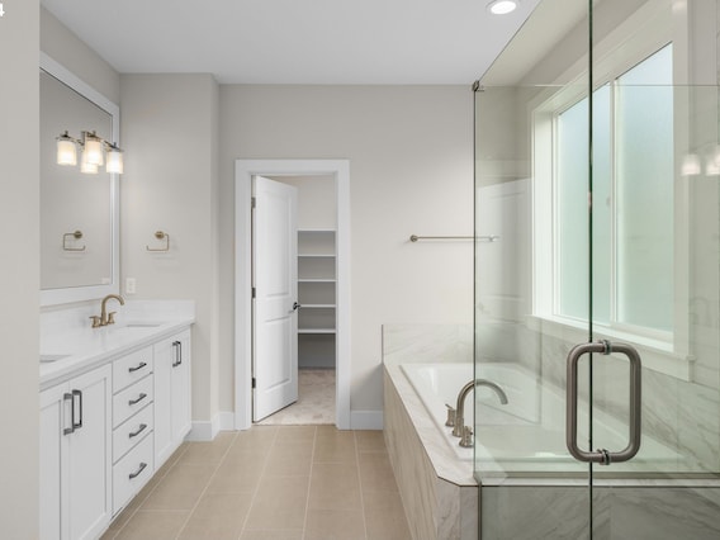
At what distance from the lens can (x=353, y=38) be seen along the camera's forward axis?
2824mm

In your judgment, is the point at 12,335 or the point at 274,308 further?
the point at 274,308

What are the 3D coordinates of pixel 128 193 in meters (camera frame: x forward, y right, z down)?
(3.31, -1.73, -0.57)

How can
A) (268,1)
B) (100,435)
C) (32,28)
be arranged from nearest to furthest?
(32,28), (100,435), (268,1)

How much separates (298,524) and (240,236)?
2099mm

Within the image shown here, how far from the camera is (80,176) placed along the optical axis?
2816 millimetres

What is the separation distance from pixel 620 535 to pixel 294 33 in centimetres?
287

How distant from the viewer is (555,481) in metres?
1.14

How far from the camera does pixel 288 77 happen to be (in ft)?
11.2

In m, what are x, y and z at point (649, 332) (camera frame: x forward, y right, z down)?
(0.89, 0.57, 0.12)

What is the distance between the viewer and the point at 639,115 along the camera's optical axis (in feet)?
2.95

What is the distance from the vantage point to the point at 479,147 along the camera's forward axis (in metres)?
1.68

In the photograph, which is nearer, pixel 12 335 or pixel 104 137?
pixel 12 335

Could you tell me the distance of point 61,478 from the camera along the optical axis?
171cm

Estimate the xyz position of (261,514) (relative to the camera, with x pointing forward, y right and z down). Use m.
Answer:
(2.31, -0.51, 1.27)

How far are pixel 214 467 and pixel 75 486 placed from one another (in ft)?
3.74

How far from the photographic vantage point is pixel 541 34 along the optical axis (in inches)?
46.1

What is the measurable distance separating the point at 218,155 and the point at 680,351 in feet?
10.9

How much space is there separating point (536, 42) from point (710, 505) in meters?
1.13

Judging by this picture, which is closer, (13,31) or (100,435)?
(13,31)

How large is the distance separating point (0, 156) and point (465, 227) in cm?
307

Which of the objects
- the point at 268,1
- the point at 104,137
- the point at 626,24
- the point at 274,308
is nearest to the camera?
the point at 626,24

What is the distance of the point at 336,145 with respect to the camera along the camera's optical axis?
3.55m
